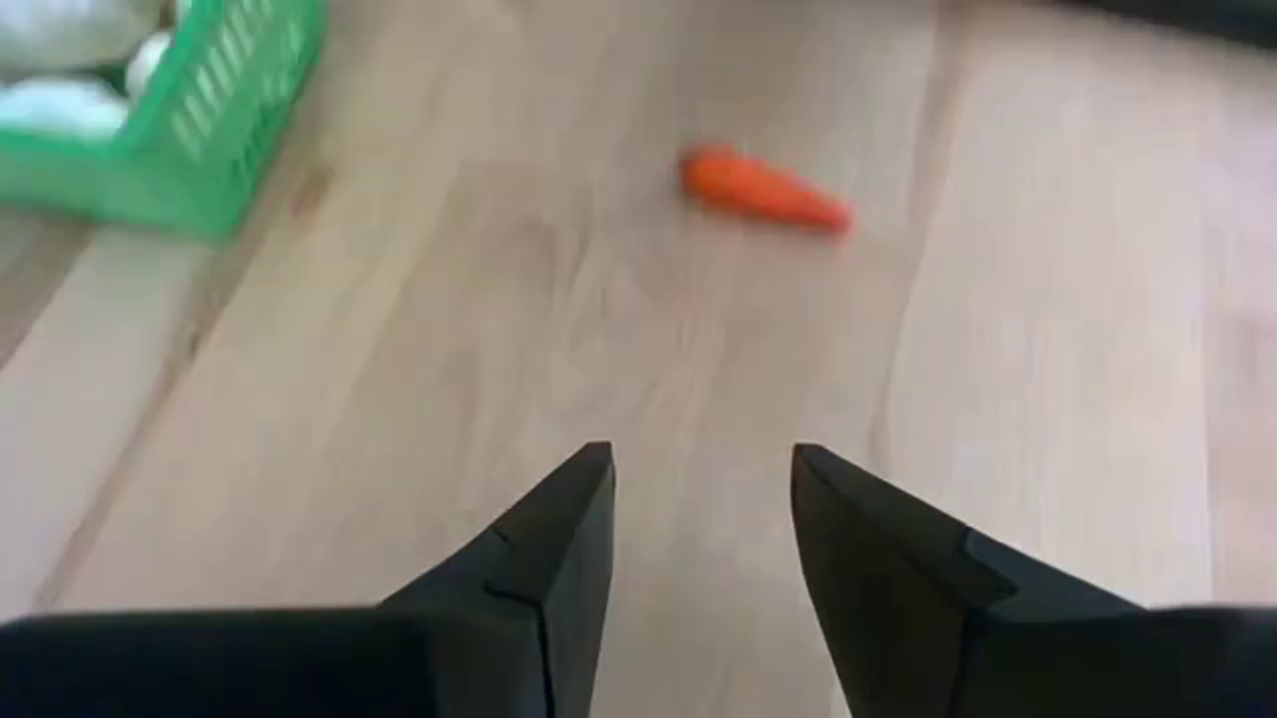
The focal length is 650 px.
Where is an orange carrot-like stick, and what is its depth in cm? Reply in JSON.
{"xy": [733, 182], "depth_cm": 19.7}
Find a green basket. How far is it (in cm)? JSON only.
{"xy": [170, 178], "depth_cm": 15.4}
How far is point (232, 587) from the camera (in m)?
0.157
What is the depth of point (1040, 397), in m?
0.187
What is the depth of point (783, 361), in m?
0.187
